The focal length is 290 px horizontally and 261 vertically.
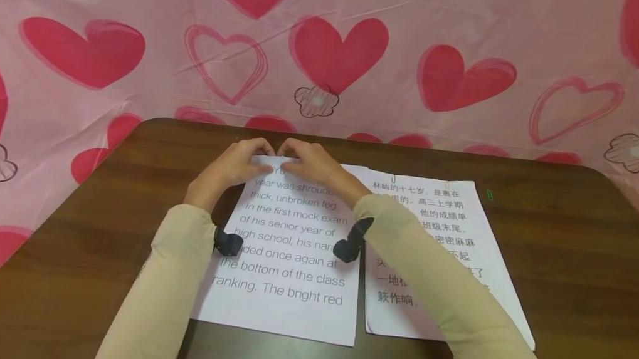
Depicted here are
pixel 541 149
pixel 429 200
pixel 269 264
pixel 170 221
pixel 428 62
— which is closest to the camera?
pixel 170 221

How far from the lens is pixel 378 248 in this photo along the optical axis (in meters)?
0.350

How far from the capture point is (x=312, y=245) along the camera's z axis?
45.1 cm

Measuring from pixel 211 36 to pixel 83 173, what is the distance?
0.339 meters

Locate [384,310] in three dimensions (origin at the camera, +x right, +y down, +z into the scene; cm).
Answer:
(8.4, 18.9, 39.0)

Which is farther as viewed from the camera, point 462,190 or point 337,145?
point 337,145

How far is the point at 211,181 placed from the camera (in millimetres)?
403

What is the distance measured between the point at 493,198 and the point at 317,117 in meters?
0.374

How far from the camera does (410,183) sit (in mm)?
549

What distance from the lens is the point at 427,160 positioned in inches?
23.86

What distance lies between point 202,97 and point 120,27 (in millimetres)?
177

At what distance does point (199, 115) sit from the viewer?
0.620 metres

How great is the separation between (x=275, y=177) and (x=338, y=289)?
226 mm

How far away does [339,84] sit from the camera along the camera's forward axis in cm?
52.4

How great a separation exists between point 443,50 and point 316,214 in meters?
0.363

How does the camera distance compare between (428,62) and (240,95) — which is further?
(240,95)

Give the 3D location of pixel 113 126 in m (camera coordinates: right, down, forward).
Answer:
(-0.397, -0.114, 0.561)

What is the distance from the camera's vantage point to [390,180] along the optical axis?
55.1cm

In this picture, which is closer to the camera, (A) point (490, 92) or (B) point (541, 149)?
(A) point (490, 92)

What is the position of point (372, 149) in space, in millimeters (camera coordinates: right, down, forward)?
(117, -74, 643)

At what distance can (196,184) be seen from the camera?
0.402 meters

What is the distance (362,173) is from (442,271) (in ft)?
0.932

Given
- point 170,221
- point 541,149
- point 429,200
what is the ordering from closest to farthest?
point 170,221
point 429,200
point 541,149
